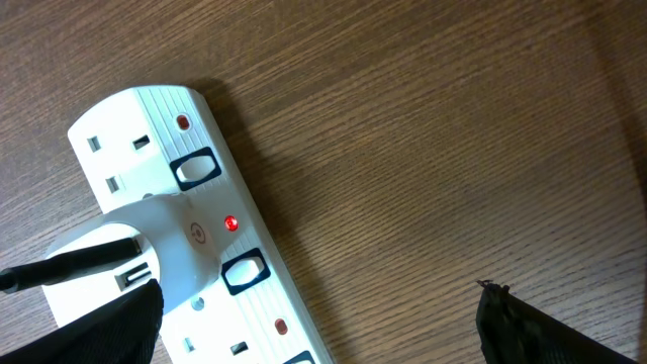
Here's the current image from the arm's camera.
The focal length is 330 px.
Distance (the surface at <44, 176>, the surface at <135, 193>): 82 mm
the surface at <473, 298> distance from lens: 160 mm
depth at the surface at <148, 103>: 156 mm
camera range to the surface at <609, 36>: 152 mm
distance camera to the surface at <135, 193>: 156 mm
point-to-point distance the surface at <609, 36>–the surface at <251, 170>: 183 mm
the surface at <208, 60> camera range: 177 mm
